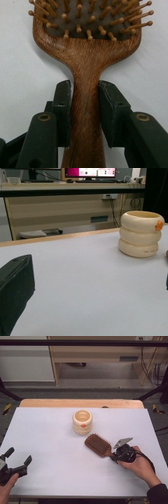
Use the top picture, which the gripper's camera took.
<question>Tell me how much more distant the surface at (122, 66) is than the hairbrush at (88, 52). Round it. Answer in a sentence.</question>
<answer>Behind the hairbrush at (88, 52), at a greater camera distance, sits the surface at (122, 66), by 3 centimeters.</answer>
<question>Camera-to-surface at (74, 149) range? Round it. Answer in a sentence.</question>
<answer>The surface at (74, 149) lies at roughly 8 centimeters from the camera.</answer>
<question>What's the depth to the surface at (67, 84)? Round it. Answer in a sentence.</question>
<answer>The range from the camera to the surface at (67, 84) is 9 centimeters.</answer>
